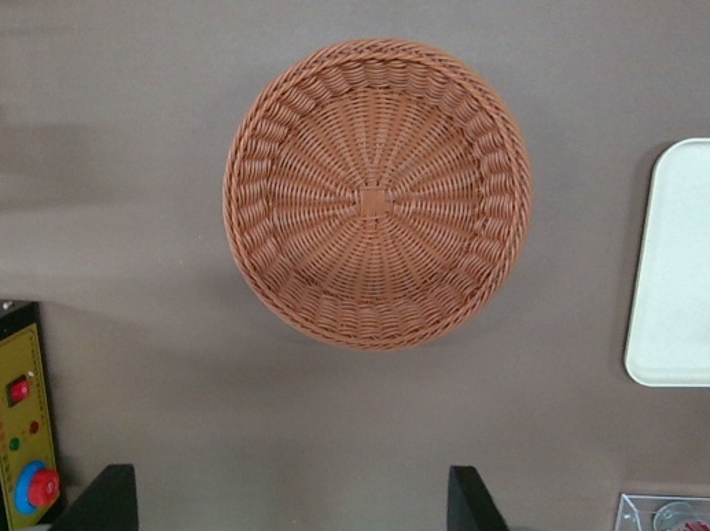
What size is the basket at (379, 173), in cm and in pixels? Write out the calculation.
Physical size ≈ 29.0 cm
Edge pixels: (377, 40), (377, 349)
Apparent size = 349 − 40 = 309 px
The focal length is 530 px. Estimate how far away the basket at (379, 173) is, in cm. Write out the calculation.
Depth = focal length × physical size / apparent size = 530 × 29.0 / 309 = 49.7 cm
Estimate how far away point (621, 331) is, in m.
0.585
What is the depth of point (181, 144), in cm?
55.4
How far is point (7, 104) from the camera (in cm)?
55.3
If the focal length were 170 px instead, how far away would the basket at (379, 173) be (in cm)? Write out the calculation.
Depth = focal length × physical size / apparent size = 170 × 29.0 / 309 = 16.0 cm
